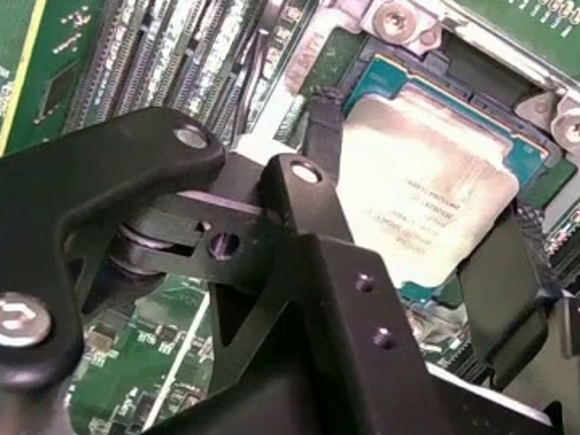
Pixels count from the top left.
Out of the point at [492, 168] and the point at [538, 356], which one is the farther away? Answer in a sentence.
Of the two, the point at [492, 168] and the point at [538, 356], the farther is the point at [492, 168].
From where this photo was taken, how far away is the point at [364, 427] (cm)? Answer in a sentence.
The estimated depth of the point at [364, 427] from the camera is 6.4 cm.
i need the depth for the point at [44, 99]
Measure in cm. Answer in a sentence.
The distance between the lens and the point at [44, 99] is 13.1 cm.
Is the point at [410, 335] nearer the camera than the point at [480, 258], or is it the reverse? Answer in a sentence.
Between the point at [410, 335] and the point at [480, 258], the one that comes first in depth is the point at [410, 335].
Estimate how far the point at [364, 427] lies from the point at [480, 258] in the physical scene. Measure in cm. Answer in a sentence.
The real-world distance between the point at [480, 258] and the point at [364, 427] is approximately 9.4 cm.
